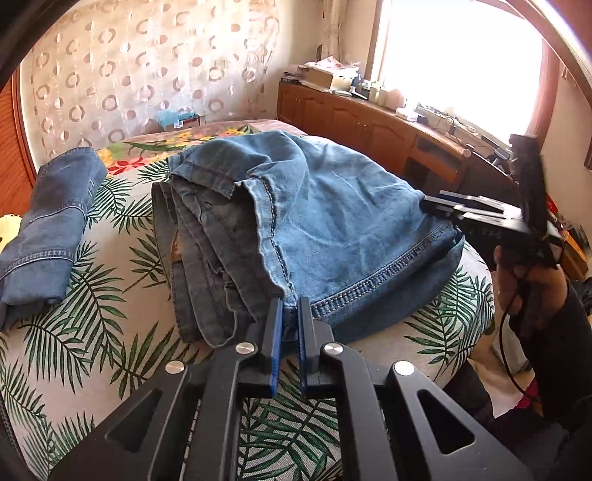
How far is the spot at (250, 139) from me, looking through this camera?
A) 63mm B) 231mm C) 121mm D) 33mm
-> B)
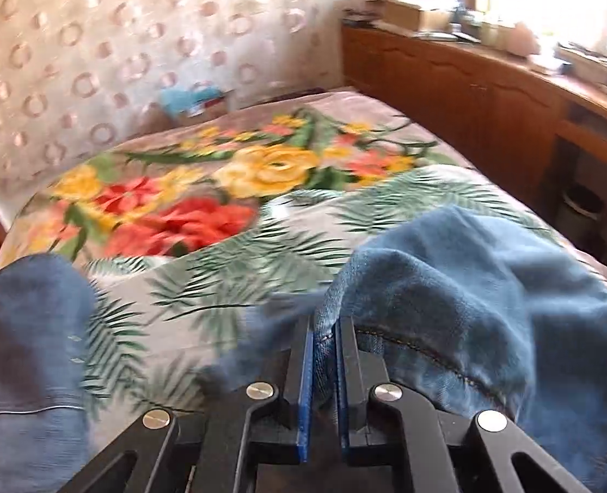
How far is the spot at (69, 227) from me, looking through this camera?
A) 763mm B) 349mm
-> A)
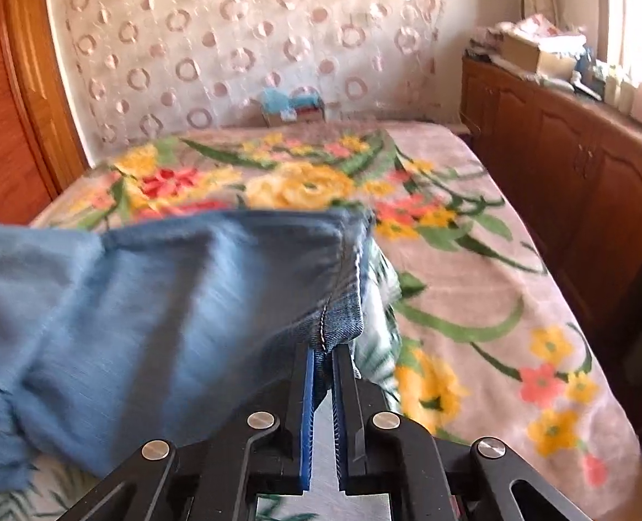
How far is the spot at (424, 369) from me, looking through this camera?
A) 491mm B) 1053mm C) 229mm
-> A)
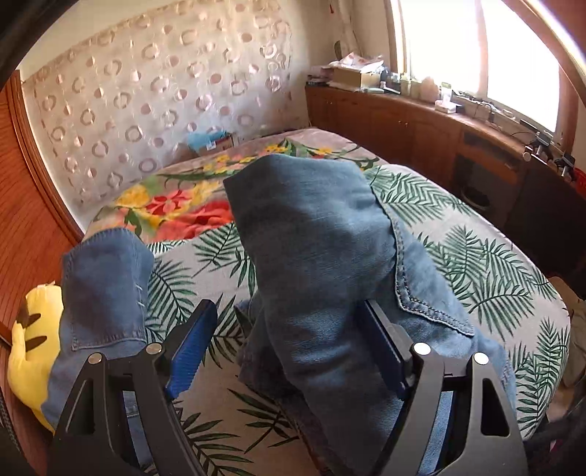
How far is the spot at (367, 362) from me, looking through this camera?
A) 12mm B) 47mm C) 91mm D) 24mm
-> C)
